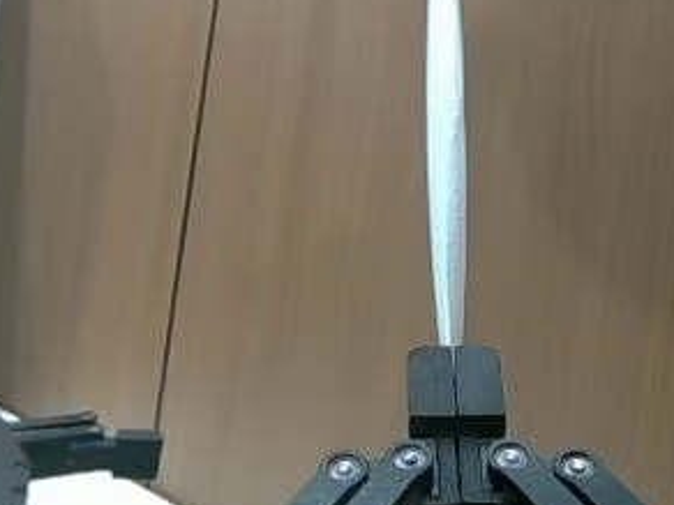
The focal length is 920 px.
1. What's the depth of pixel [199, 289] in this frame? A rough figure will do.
It's roughly 75 centimeters from the lens.
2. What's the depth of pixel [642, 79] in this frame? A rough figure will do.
It's roughly 47 centimeters from the lens.
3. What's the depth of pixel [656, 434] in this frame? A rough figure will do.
It's roughly 46 centimeters from the lens.
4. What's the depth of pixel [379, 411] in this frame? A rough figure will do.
It's roughly 61 centimeters from the lens.
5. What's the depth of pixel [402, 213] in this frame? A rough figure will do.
It's roughly 59 centimeters from the lens.
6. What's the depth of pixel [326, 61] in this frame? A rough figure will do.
It's roughly 64 centimeters from the lens.
